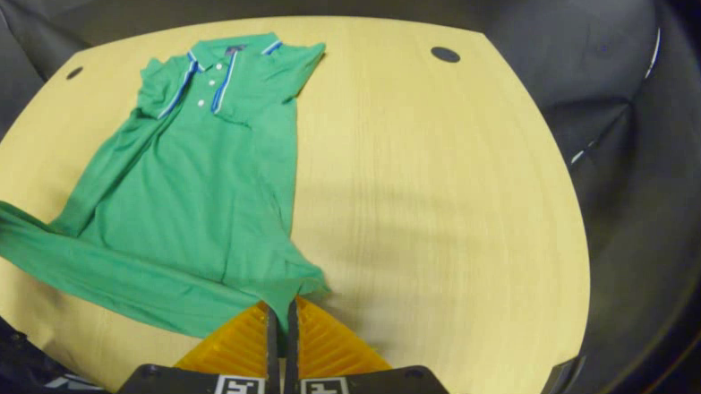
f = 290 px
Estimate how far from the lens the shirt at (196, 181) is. Roughly 27.1 cm
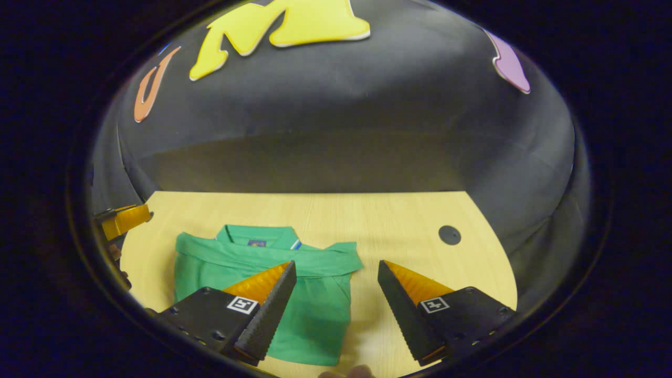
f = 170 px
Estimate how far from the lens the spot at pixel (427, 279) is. Roughly 9.6 cm
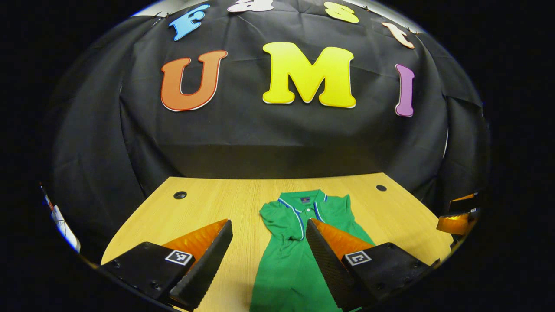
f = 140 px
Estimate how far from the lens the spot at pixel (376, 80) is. Roughly 36.5 cm
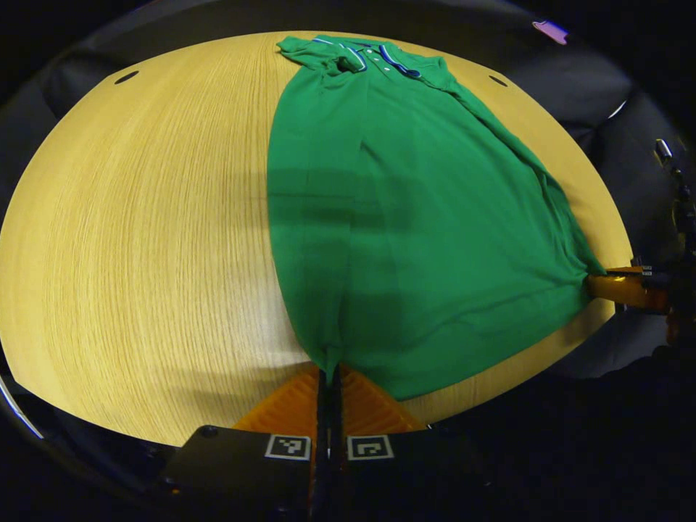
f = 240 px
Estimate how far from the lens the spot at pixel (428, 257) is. Roughly 15.9 cm
